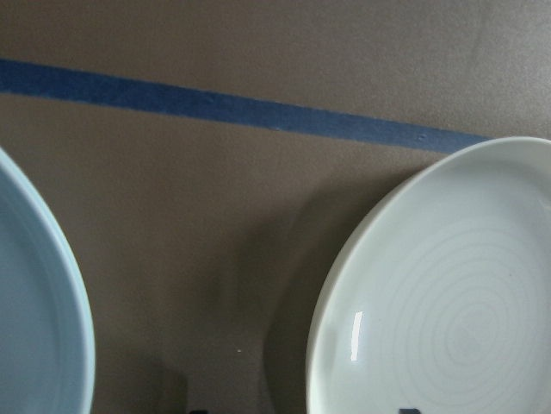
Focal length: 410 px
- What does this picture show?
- Parts of two round dishes, one pale blue and one white, rest on a brownish-grey surface with a strip of blue tape across it.
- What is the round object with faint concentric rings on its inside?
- It is a shallow white dish.
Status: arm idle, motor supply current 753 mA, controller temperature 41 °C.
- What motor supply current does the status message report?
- 753 mA
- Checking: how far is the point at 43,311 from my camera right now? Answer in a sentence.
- Measured from the camera, the point at 43,311 is 0.125 m away.
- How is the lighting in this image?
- Fairly dim, with soft shadows
